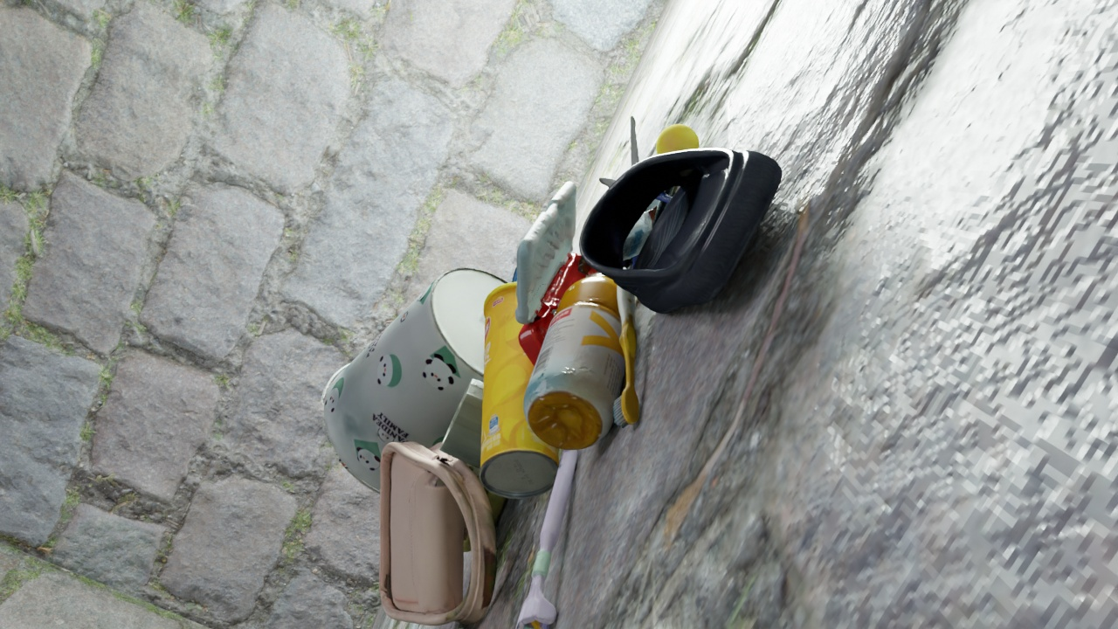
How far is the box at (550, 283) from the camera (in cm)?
77.1
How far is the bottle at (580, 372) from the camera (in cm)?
64.0
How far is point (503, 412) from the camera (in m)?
0.716
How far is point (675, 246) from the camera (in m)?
0.479
